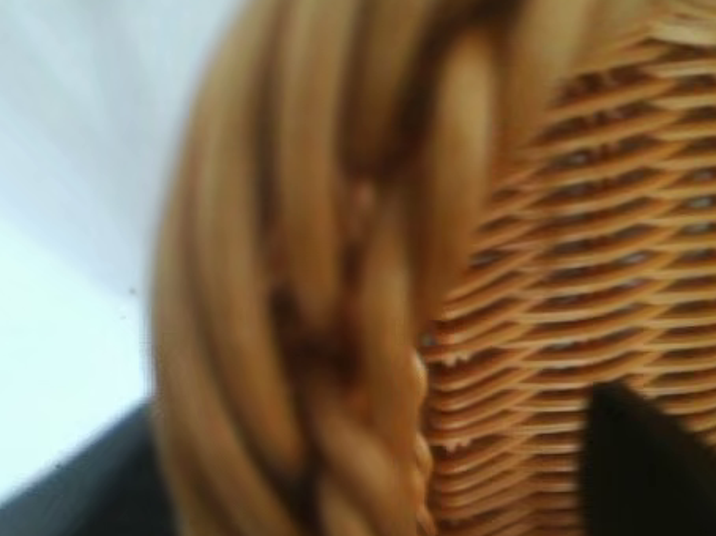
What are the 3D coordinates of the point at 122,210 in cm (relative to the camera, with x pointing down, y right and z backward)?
(-0.9, -3.7, -13.1)

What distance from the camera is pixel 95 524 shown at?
8.3 centimetres

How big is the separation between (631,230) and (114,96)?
0.305ft

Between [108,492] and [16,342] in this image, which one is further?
[16,342]

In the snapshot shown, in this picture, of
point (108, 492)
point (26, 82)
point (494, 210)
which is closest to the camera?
point (108, 492)

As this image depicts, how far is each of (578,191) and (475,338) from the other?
3.3 centimetres

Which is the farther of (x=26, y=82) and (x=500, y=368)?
(x=500, y=368)

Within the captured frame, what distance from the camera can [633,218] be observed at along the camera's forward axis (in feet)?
0.490

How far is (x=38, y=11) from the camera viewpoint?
0.117 meters

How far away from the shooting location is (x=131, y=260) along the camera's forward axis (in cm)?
13.5

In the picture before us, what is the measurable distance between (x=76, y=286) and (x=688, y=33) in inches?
4.32

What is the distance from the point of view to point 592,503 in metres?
0.115

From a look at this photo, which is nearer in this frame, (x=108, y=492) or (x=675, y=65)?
(x=108, y=492)

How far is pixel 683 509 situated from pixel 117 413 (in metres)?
0.098

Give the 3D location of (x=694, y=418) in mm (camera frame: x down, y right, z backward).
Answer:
(33, 73, -174)

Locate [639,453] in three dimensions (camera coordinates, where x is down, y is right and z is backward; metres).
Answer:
(0.023, 0.034, -0.098)

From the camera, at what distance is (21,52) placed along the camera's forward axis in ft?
0.391

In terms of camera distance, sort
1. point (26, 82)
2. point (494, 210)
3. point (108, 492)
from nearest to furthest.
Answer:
point (108, 492) < point (26, 82) < point (494, 210)

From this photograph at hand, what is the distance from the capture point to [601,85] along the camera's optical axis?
0.137 meters

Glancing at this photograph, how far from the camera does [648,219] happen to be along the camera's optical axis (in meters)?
0.150

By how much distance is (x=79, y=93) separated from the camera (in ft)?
0.404

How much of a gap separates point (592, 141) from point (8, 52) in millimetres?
93

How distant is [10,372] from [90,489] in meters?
0.058
